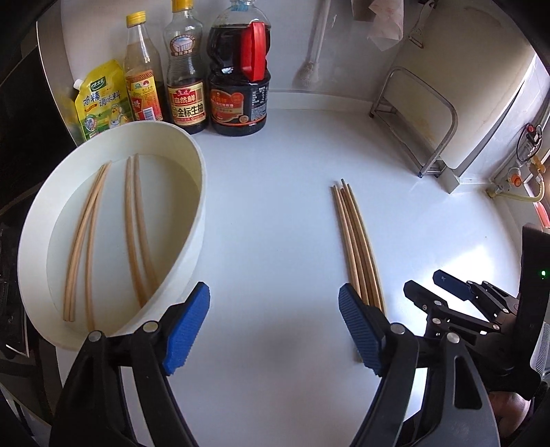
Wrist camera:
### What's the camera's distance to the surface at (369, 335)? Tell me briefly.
That's 7.4cm.

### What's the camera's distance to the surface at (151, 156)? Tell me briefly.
That's 25.5cm.

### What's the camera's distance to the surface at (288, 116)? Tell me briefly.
That's 37.7cm.

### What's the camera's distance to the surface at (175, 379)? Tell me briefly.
That's 15.5cm.

